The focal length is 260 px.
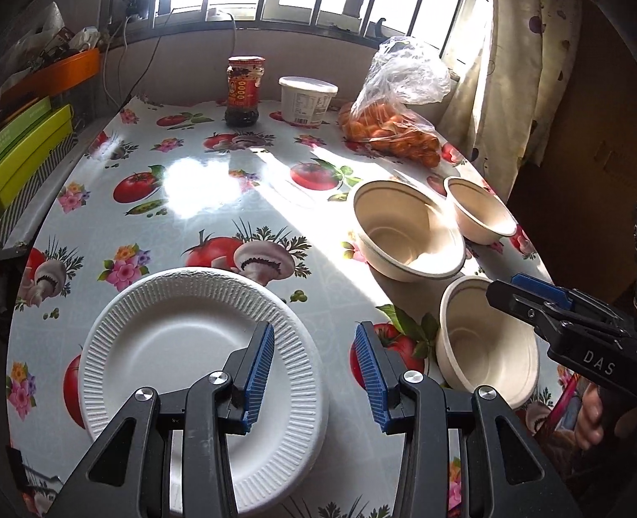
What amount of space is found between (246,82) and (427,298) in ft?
1.420

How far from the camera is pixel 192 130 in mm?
386

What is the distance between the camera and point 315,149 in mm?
403

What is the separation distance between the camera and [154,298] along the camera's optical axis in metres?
0.158

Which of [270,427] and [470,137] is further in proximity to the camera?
[470,137]

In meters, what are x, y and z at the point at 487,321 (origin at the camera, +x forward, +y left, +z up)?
(0.220, -0.178, -0.064)

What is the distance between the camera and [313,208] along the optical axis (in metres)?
0.296

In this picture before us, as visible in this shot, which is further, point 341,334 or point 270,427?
point 341,334

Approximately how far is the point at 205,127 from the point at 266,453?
0.497 metres

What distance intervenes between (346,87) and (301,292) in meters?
0.648

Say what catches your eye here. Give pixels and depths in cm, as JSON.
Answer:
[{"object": "stacked foam plates", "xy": [182, 359], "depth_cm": 14.7}]

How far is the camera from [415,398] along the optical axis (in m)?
0.068

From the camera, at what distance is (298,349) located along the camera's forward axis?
15.6 centimetres

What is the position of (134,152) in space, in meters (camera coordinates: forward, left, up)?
(0.317, 0.305, 0.180)

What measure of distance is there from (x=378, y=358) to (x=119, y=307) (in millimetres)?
178

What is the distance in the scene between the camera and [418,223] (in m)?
0.283

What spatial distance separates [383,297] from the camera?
0.235 meters

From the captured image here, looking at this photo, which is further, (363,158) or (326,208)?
(363,158)
